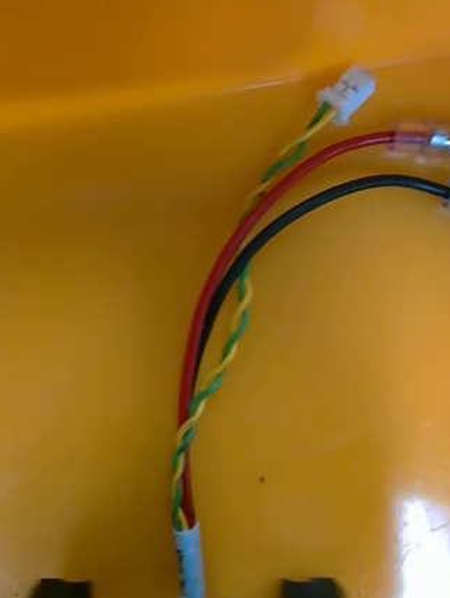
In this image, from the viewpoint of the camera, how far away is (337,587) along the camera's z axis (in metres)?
0.10

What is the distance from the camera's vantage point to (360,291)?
0.10 meters

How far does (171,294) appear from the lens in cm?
9.6

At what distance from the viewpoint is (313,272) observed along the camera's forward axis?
3.80 inches

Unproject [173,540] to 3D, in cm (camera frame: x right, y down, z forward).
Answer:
(-0.9, 4.4, 9.9)

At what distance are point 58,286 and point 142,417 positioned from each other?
0.03 m

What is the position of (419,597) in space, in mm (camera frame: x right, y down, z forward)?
(36, 55, 102)

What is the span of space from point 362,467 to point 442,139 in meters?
0.06

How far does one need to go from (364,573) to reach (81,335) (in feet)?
0.22

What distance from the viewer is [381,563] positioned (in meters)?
0.10

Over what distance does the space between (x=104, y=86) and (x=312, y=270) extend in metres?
0.04

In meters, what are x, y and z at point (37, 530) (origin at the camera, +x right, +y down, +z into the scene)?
(-0.034, 0.043, 0.098)

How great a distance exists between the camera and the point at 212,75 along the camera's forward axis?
0.09 m

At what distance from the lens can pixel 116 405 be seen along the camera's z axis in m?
0.10

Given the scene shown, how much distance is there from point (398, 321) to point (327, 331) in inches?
0.48

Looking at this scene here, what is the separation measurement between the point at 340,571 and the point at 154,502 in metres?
0.04

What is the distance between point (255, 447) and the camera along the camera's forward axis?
99 millimetres

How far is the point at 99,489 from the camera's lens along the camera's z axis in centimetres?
9.8
